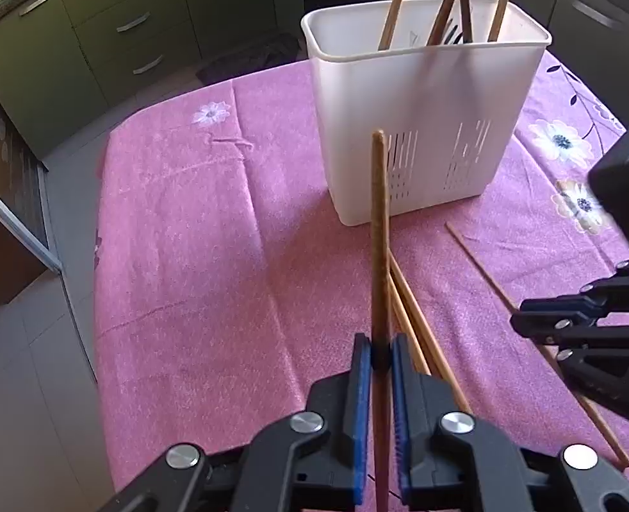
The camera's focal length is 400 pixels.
spatial distance the surface at (325, 483) to the surface at (287, 221): 0.263 meters.
sensor-to-surface at (155, 196) distance: 0.351 meters.
the surface at (271, 461) camera depth: 0.069 meters.
